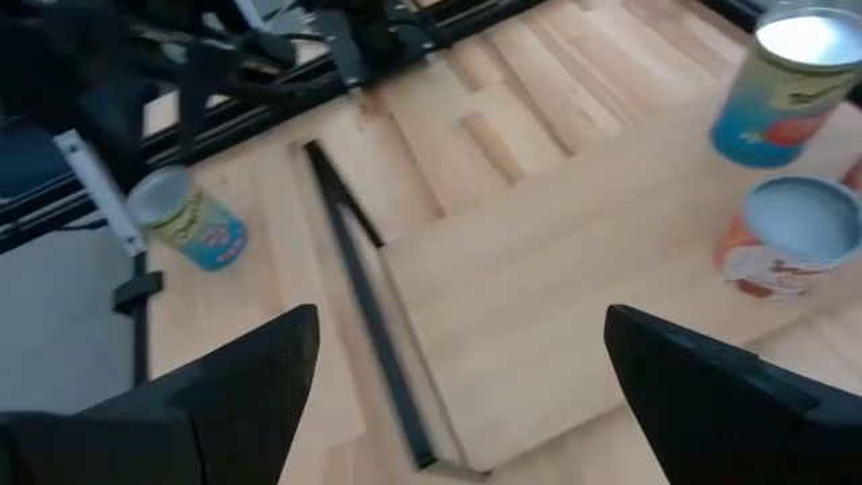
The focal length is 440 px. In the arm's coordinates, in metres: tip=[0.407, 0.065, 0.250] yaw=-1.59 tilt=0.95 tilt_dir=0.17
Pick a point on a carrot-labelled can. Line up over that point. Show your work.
Carrot-labelled can: pixel (795, 233)
Going straight down, the gripper lands at: (524, 444)
Gap right in the picture ≈ 0.177 m
Gap up in the picture ≈ 0.104 m
Picture right, in the arm's axes = (cos(yaw), sin(yaw)) = (cos(-1.59), sin(-1.59)) = (-0.019, -1.000)
Picture up, in the arm's axes = (-sin(yaw), cos(yaw)) = (1.000, -0.019)
Move = gap right × picture right + gap up × picture up = 0.177 × (-0.019, -1.000) + 0.104 × (1.000, -0.019) = (0.101, -0.179) m
Goal = tip + move = (0.407, 0.065) + (0.101, -0.179) = (0.508, -0.114) m
Distance to move = √(0.101² + (-0.179)²) = 0.206 m
Already lined up (within 0.02 m)? 0.206 ≥ 0.02, so no
